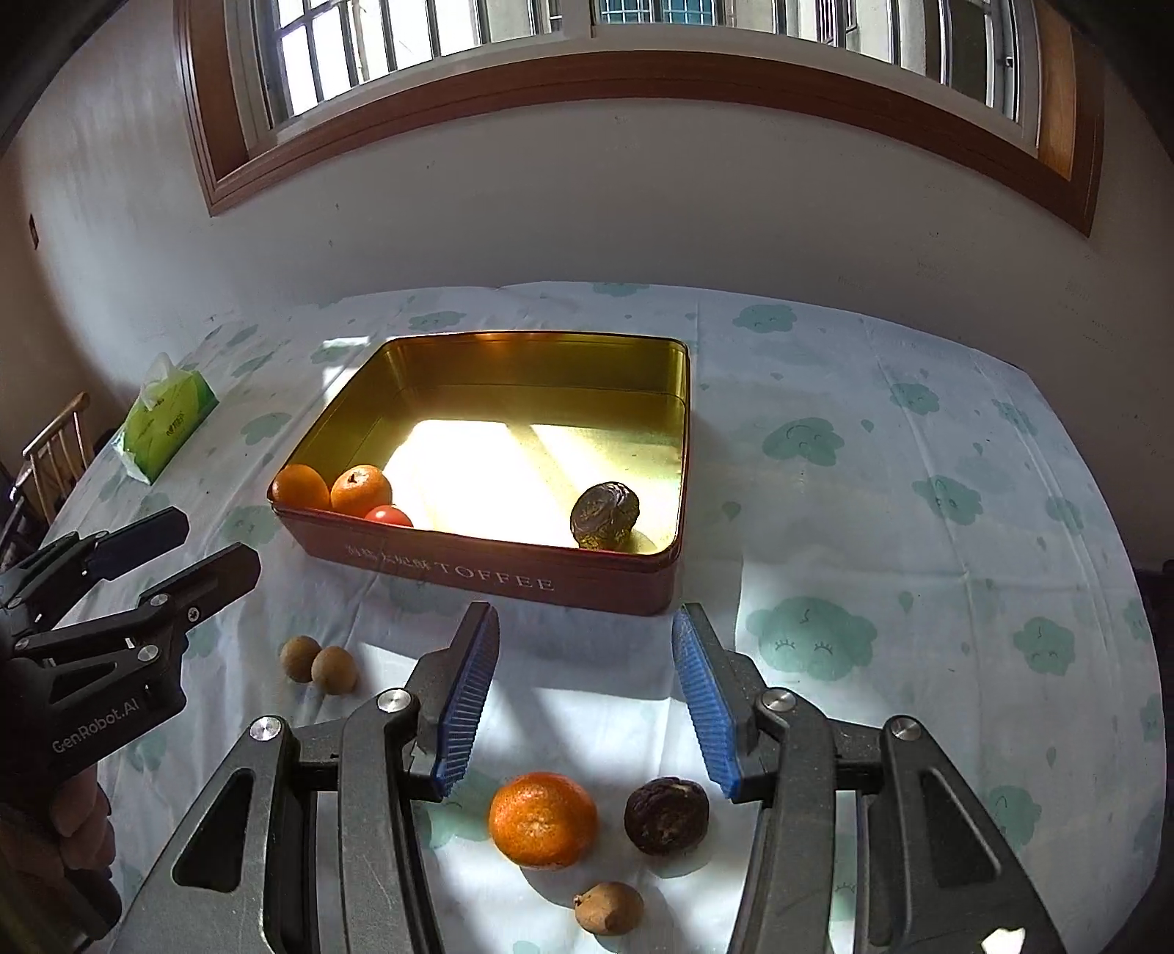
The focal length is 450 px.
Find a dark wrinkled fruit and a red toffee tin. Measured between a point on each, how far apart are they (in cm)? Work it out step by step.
Dark wrinkled fruit: at (604, 514), depth ≈ 22.5 cm
Red toffee tin: at (499, 576), depth ≈ 21.1 cm
Gap across the image ≈ 5.8 cm
Depth gap = 22.5 − 21.1 = 1.4 cm
Total distance = √(gap across the image² + depth gap²) = √(5.8² + 1.4²) = 6.0 cm
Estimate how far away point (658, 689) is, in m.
0.190
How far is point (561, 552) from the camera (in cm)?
18.5
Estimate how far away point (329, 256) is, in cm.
62.0
